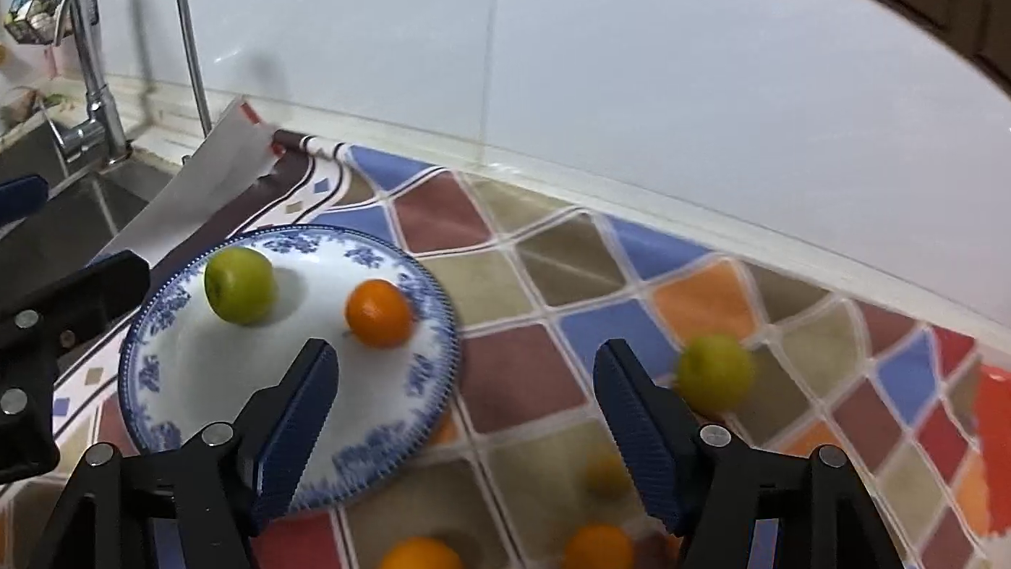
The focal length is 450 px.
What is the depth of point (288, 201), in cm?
37.8
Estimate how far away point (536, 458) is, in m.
0.209
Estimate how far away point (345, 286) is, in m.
0.295
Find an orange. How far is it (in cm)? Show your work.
Pixel: (378, 313)
Edge pixels: (355, 288), (404, 344)
Size in the image = √((404 - 355)² + (344 - 288)²) = 74 px
Actual size ≈ 4.3 cm
Distance = focal length · actual size / size in the image = 450 · 4.3 / 74 = 26.1 cm
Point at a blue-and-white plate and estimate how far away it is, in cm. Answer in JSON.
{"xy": [171, 377], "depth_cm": 21.9}
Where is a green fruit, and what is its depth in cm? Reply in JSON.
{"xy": [241, 284], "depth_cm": 24.6}
